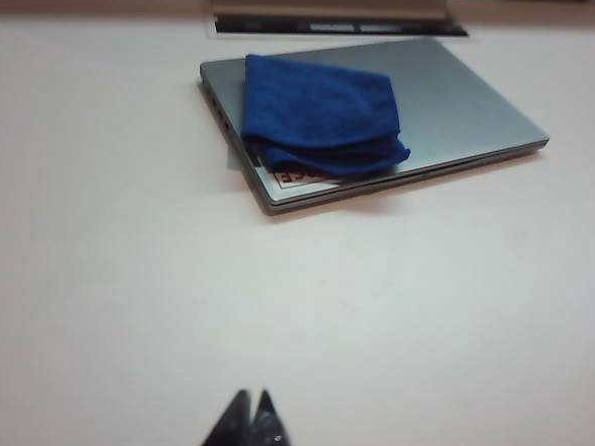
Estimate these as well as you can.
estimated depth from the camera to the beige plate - No beige plate in view.
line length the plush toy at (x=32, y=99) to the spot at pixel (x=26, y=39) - No plush toy in view.
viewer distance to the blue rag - 17.2 inches.
